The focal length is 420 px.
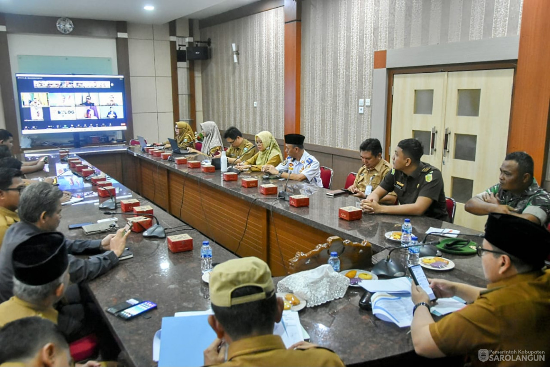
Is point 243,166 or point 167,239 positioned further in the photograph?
point 243,166

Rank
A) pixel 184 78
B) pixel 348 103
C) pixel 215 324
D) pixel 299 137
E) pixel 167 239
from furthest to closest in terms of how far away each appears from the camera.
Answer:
1. pixel 184 78
2. pixel 348 103
3. pixel 299 137
4. pixel 167 239
5. pixel 215 324

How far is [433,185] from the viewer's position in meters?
2.74

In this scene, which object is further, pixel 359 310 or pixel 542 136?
pixel 542 136

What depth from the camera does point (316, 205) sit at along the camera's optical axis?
9.92ft

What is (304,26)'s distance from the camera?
607 centimetres

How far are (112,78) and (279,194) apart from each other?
5.67 m

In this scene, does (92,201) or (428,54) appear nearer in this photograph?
(92,201)

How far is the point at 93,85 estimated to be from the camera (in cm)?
748

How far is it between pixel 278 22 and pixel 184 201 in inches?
137

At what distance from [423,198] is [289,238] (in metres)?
0.96

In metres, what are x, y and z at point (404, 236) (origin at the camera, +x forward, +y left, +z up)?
(2.18, -0.67, -0.28)

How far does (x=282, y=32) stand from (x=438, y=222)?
480 cm

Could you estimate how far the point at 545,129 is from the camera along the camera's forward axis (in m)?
3.46

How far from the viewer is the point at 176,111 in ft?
28.6

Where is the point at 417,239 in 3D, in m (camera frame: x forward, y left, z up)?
(2.24, -0.76, -0.30)

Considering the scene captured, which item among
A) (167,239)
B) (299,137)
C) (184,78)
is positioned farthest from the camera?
(184,78)

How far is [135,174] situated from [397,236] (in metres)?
5.10

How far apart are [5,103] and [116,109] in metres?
1.76

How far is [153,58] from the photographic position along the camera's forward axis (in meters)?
8.26

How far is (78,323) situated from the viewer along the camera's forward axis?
1.85 metres

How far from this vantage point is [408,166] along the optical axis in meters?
2.88

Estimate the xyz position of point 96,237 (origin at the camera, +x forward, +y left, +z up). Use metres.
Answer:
(2.46, 1.05, -0.32)
